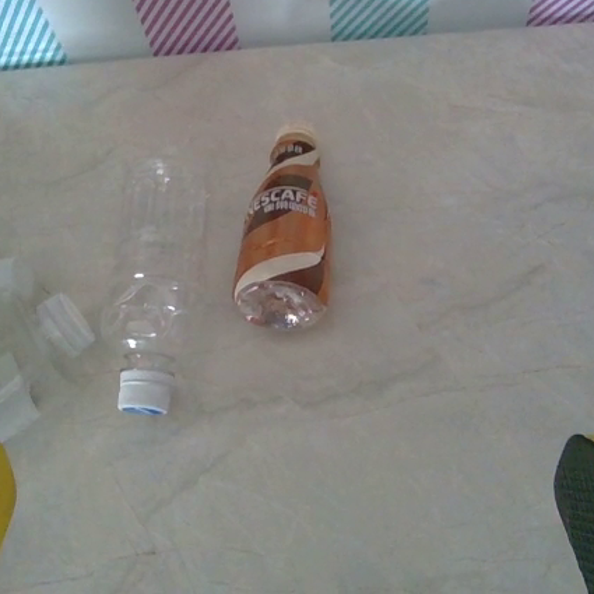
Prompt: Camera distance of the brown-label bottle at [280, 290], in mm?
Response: The brown-label bottle at [280, 290] sits about 316 mm away.

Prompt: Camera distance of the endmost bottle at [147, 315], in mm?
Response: The endmost bottle at [147, 315] sits about 327 mm away.

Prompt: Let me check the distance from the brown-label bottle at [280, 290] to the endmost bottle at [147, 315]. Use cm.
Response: 8.1 cm

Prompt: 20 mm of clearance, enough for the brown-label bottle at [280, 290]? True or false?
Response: false

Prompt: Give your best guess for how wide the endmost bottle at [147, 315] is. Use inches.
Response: Approximately 2.1 in.

